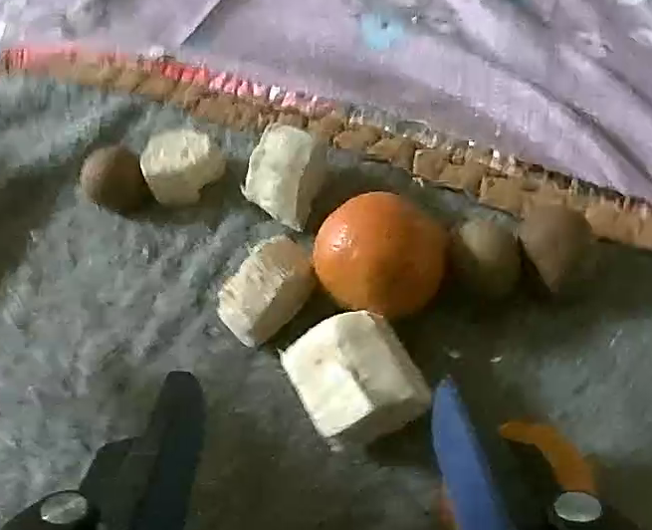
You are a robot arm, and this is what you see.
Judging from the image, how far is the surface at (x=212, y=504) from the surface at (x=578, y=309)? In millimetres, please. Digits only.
112
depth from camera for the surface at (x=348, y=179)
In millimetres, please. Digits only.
198
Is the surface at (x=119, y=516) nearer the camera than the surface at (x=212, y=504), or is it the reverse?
surface at (x=119, y=516)
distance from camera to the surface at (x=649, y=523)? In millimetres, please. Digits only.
127
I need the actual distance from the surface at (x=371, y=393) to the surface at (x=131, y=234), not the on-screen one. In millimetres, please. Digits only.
104
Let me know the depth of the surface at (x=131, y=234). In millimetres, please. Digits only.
195
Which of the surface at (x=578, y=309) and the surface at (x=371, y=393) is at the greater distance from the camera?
surface at (x=578, y=309)
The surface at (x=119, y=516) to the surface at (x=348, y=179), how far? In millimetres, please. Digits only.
142
